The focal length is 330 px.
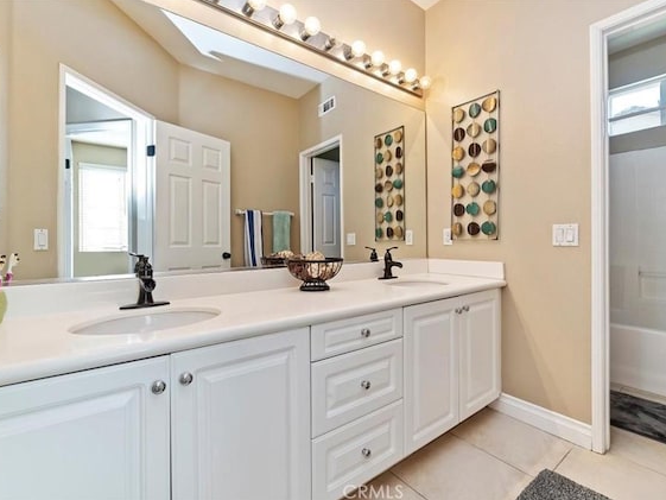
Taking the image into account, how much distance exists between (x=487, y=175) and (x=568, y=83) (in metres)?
0.57

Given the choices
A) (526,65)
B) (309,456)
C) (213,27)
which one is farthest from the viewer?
(526,65)

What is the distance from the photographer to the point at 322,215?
187 centimetres

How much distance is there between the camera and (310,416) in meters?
1.08

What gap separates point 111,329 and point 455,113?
7.16 ft

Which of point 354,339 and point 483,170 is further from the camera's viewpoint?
point 483,170

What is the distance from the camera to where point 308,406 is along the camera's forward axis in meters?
1.08

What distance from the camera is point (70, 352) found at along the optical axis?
74 centimetres

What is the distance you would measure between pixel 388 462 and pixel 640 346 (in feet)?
7.00

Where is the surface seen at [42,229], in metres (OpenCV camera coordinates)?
(-0.97, -0.07, 1.14)

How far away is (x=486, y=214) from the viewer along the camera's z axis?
78.2 inches

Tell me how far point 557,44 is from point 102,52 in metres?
2.09

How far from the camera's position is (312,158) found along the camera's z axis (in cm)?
181

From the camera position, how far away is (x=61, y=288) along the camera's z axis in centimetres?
114

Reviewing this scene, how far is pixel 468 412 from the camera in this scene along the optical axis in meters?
1.66

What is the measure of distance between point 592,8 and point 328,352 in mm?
2020

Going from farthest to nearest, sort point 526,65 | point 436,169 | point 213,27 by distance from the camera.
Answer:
point 436,169
point 526,65
point 213,27

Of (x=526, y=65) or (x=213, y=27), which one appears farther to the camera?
(x=526, y=65)

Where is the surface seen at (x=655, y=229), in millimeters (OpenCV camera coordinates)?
(2402, -149, 2379)

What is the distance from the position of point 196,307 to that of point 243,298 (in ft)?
0.67

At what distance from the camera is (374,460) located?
49.8 inches

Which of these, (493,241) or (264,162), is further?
(493,241)

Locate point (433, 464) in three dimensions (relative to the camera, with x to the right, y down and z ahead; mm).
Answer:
(467, 991, 1510)
